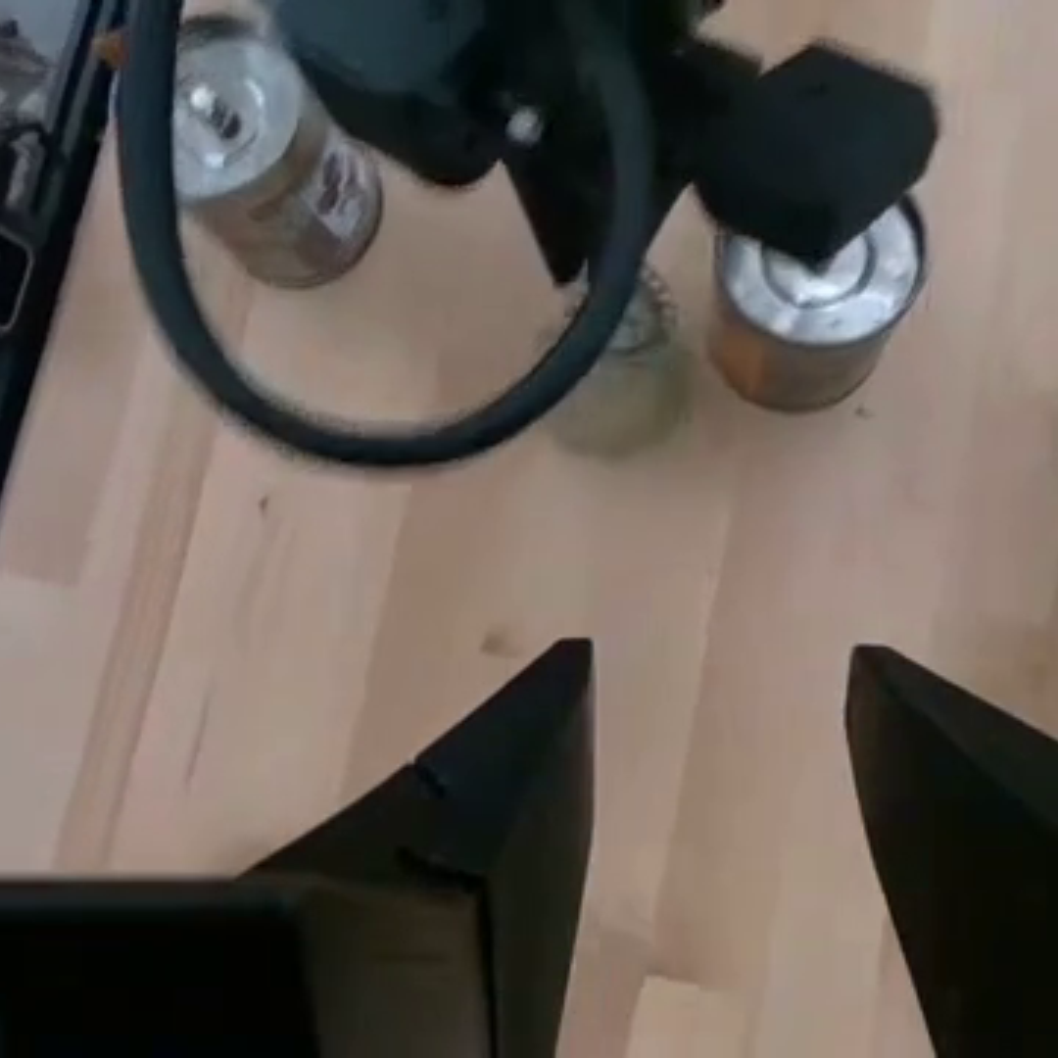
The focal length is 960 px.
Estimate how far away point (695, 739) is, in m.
0.40
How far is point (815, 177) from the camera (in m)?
0.22
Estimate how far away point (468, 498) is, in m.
0.42
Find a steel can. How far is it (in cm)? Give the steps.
Position in the image: (806, 318)
Edge pixels: (711, 333), (919, 293)
Size in the image = sqrt((919 - 711)^2 + (333 - 293)^2) = 212 px
Physical size: about 7.8 cm
Distance = focal length * physical size / size in the image = 960 * 7.8 / 212 = 35.3 cm
